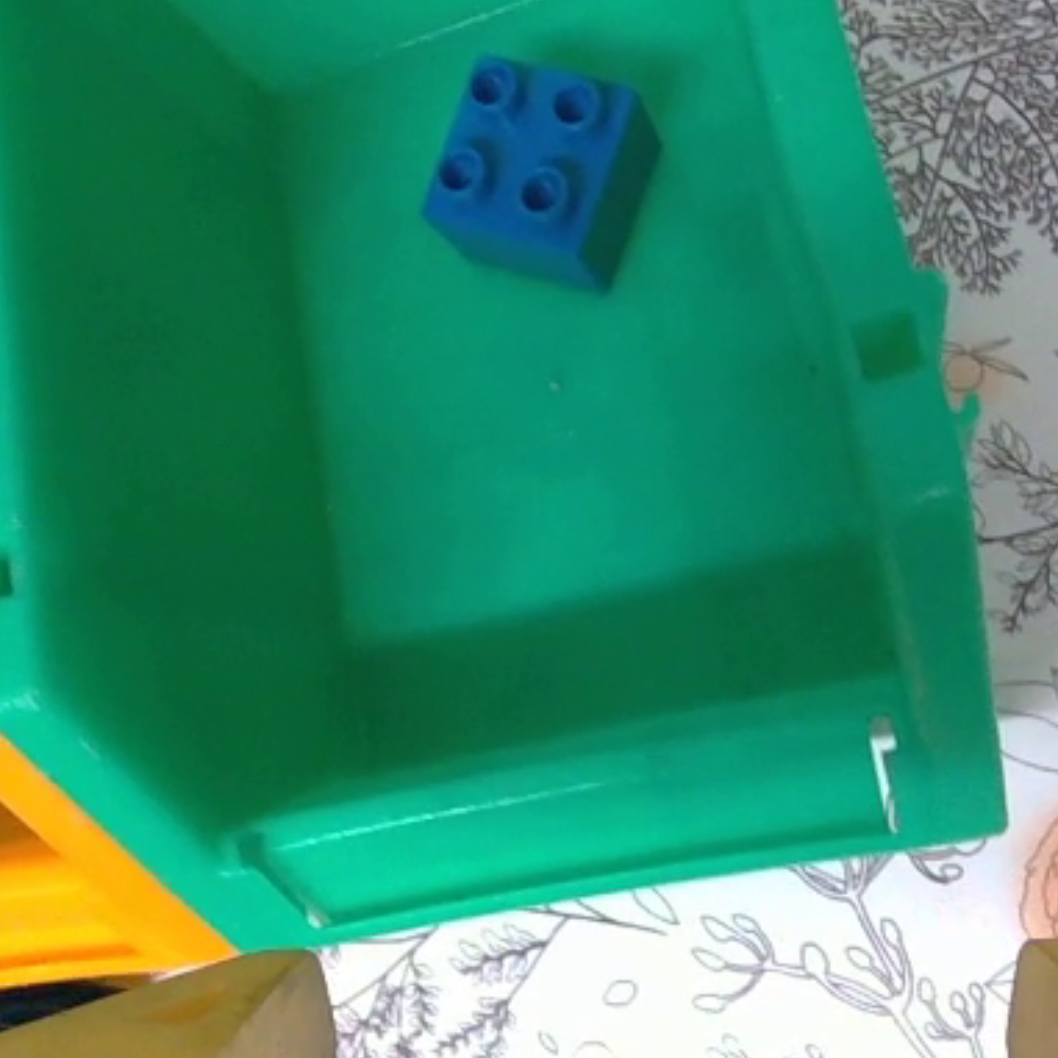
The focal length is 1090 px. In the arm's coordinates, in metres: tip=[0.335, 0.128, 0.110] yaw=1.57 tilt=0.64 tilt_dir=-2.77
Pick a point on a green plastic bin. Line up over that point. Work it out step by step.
Green plastic bin: at (592, 848)
Going straight down, the gripper lands at: (815, 872)
Error right in the image ≈ -0.027 m
Error up in the image ≈ 0.007 m
Image right, in the arm's axes = (cos(yaw), sin(yaw)) = (cos(1.57), sin(1.57)) = (0.001, 1.000)
Image up, in the arm's axes = (-sin(yaw), cos(yaw)) = (-1.000, 0.001)
Move = error right × image right + error up × image up = -0.027 × (0.001, 1.000) + 0.007 × (-1.000, 0.001) = (-0.007, -0.027) m
Target = tip + move = (0.335, 0.128) + (-0.007, -0.027) = (0.328, 0.101) m
Distance to move = √((-0.007)² + (-0.027)²) = 0.028 m
Lined up to begin with (within 0.02 m)? 0.028 ≥ 0.02, so no
